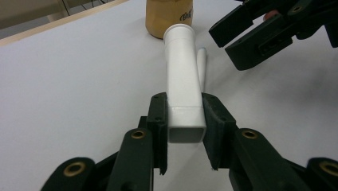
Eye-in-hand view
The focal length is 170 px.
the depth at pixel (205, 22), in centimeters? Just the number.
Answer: 33.6
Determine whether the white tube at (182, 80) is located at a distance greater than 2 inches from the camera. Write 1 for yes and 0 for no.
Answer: 1
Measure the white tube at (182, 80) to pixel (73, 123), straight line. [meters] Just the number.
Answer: 0.141
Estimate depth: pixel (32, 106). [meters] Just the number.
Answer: 0.198
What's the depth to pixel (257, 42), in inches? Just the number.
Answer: 4.7
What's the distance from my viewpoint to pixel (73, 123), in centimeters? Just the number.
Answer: 17.9
